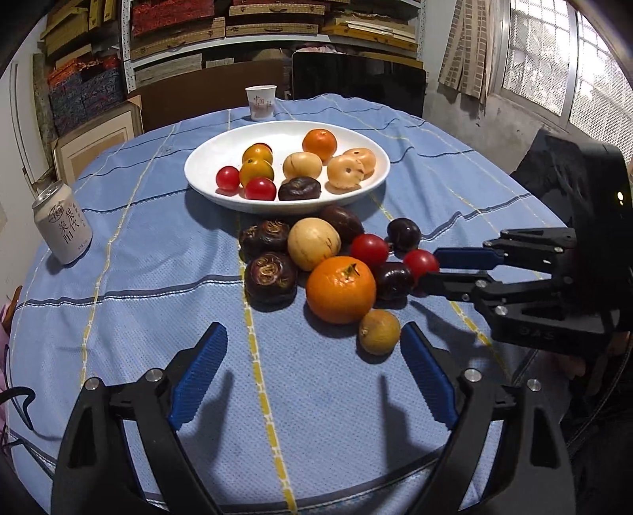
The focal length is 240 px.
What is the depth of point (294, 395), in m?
0.129
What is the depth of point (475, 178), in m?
0.341
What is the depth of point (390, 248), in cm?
21.5
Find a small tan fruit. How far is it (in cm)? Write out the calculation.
Position in the image: (380, 331)
Edge pixels: (375, 356), (382, 309)
Size in pixels = sqrt((382 - 375)^2 + (356 - 309)^2) = 48 px
Actual size ≈ 2.9 cm
Depth = focal length * actual size / size in pixels = 240 * 2.9 / 48 = 14.5 cm
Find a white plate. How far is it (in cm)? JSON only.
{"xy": [206, 178], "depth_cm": 26.1}
